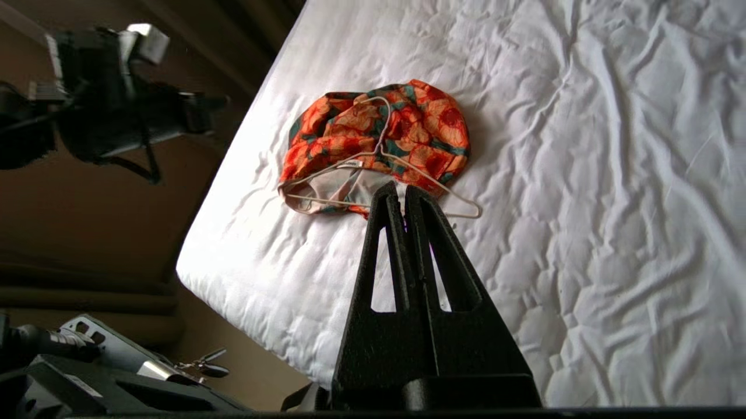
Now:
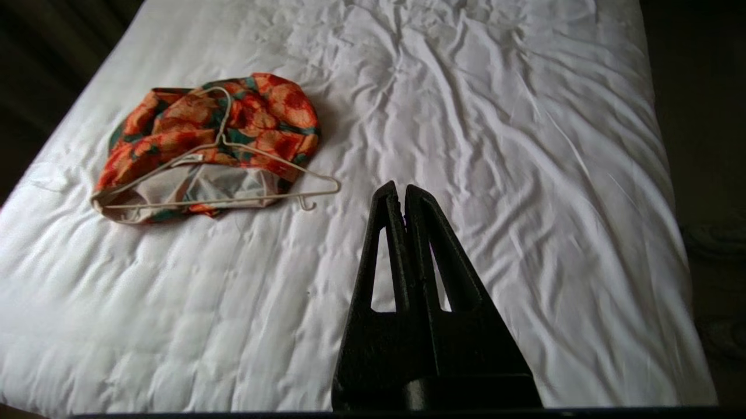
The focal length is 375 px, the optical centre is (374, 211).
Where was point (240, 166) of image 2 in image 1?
[393, 176]
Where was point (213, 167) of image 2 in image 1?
[370, 173]
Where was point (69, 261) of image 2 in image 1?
[262, 231]
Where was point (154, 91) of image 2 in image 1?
[327, 96]
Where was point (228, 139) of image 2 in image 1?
[385, 150]
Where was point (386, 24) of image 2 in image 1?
[561, 21]
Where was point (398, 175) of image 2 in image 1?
[541, 211]
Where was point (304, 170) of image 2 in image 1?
[449, 190]
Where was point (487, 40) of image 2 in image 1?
[686, 57]
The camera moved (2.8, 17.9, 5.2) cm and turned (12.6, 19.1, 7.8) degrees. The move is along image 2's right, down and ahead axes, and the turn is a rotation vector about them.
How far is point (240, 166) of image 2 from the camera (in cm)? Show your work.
Match in image 1: (393, 176)
Lens distortion: small
With the camera's turn undone = (393, 176) rotated by (-12.6, -19.1, -7.8) degrees = (265, 266)
Disparity in y = 266 − 166 = 100 px
Pixels from centre = 266 − 211 = 55 px
Depth = (focal length × move down − pixels from centre × move ahead) / disparity = (375 × 17.9 − 55 × 5.2) / 100 = (6712.5 − 286) / 100 = 6426.5 / 100 = 64.3 cm
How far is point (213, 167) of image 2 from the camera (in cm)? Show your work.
Match in image 1: (370, 173)
Lens distortion: small
With the camera's turn undone = (370, 173) rotated by (-12.6, -19.1, -7.8) degrees = (240, 267)
Disparity in y = 267 − 167 = 100 px
Pixels from centre = 267 − 211 = 56 px
Depth = (focal length × move down − pixels from centre × move ahead) / disparity = (375 × 17.9 − 56 × 5.2) / 100 = (6712.5 − 291.2) / 100 = 6421.3 / 100 = 64.2 cm
